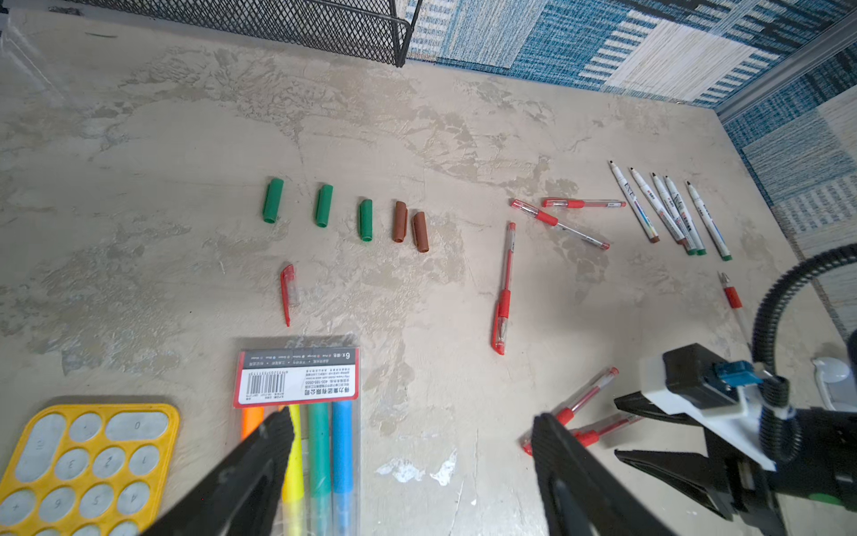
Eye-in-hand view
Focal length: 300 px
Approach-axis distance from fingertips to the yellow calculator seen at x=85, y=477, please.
Around 48 millimeters
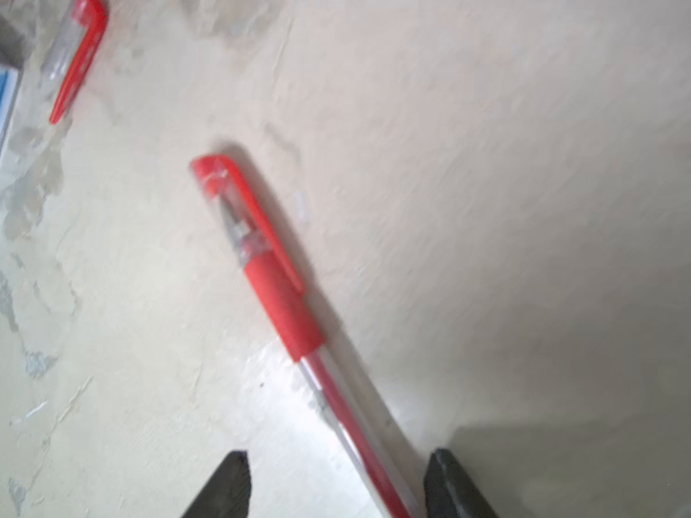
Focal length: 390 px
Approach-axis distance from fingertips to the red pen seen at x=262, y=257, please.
Around 40 millimeters
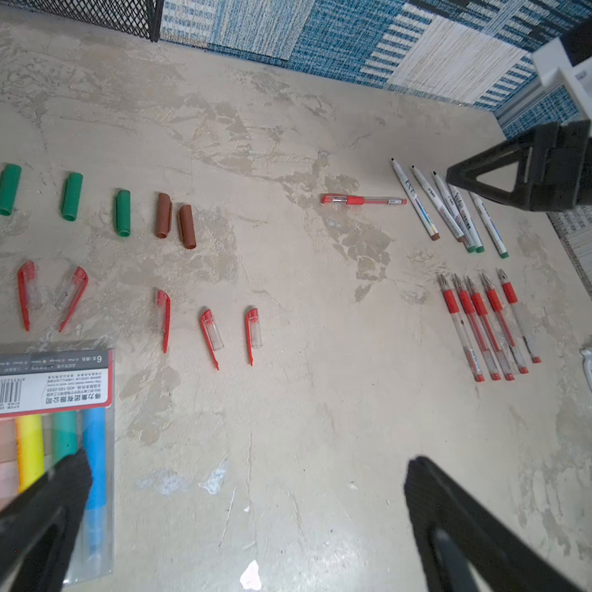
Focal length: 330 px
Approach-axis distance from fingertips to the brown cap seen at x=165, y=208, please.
Around 258 millimeters
